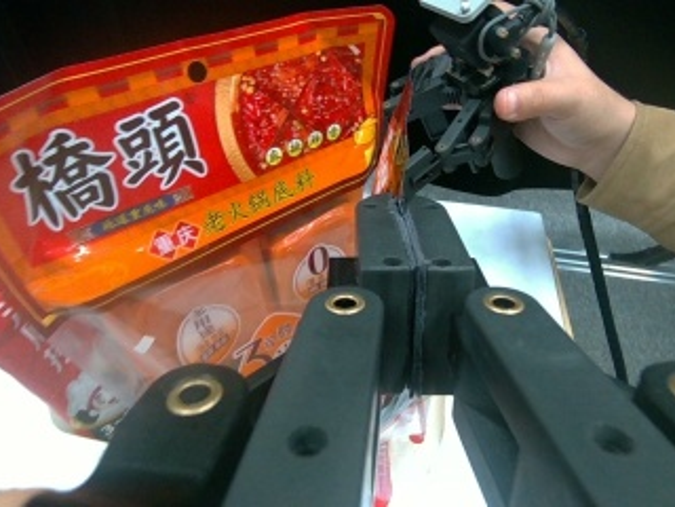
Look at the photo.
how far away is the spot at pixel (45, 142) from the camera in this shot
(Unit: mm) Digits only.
156

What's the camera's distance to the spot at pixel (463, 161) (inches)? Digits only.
11.9

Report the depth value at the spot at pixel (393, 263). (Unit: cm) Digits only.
9.1

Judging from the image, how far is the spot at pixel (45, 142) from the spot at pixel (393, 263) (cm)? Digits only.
13.1

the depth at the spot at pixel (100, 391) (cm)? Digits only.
26.4

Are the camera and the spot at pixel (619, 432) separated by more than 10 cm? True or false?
false

